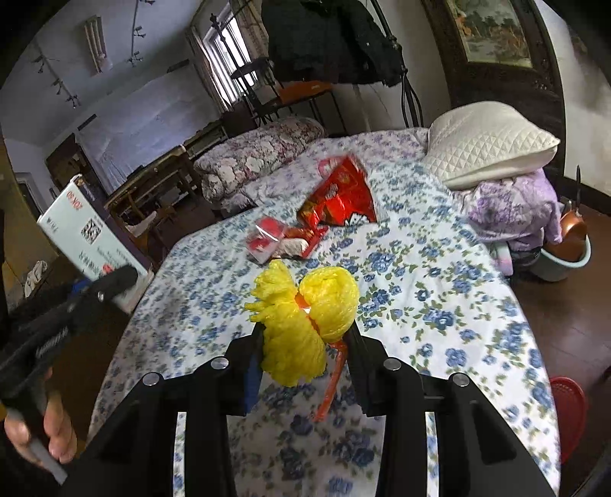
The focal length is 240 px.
(1) Relative to point [383, 405], how far back does point [152, 165] sit?
Solution: 1435 mm
(2) How much more distant from the viewpoint is point [195, 149] than point [243, 107]?
Solution: 500 mm
(3) Need the closer of point [110, 280] and point [245, 363] to the camera.
Solution: point [245, 363]
(4) What's the distance to point [128, 334] from the camera position?
Solution: 279 mm
